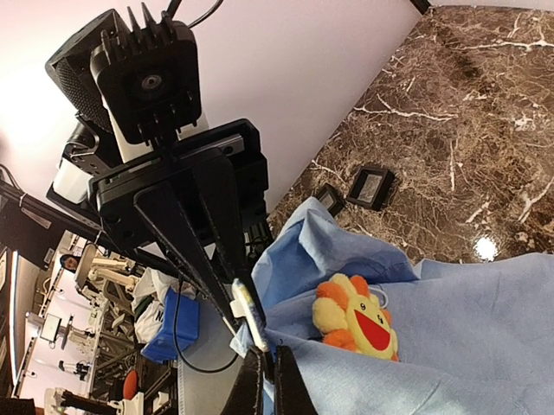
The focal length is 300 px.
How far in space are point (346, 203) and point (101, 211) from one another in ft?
1.51

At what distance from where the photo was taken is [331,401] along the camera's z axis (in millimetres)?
105

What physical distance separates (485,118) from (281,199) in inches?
21.25

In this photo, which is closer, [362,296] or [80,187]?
[362,296]

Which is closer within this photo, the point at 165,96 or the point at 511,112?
the point at 165,96

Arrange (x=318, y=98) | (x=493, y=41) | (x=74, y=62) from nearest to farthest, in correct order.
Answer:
(x=74, y=62) < (x=493, y=41) < (x=318, y=98)

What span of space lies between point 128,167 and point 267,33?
555mm

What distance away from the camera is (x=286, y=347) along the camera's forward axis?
0.292 ft

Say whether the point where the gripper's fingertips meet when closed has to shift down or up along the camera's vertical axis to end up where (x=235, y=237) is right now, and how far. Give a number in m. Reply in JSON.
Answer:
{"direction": "up", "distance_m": 0.039}

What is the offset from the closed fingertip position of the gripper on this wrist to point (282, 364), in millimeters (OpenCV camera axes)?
(4, -6, -15)

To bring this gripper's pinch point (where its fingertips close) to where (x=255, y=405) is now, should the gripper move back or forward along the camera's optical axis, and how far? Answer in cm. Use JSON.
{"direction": "back", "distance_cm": 3.3}

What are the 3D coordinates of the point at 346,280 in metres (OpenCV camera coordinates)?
(0.042, 0.039, 0.153)

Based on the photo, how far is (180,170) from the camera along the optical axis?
13.8 cm

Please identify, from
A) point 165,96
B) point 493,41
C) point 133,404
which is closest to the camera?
point 165,96

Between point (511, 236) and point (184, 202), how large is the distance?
339 mm

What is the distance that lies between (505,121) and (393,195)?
0.21 m

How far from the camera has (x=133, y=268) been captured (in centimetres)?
131.5

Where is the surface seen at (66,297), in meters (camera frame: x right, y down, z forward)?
(-2.670, 1.181, 3.152)

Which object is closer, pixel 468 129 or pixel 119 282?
pixel 468 129

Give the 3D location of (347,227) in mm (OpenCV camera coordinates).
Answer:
(136, 34, 503)

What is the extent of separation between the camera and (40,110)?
54.1 cm

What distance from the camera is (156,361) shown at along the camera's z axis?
2.753 ft

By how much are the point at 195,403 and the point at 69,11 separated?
3.204 ft

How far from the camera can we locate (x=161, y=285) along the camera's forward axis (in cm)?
80.3

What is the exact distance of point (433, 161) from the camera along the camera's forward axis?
1.312 feet

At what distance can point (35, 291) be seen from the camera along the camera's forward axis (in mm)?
3283

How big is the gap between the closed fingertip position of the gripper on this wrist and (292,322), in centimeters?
4.9
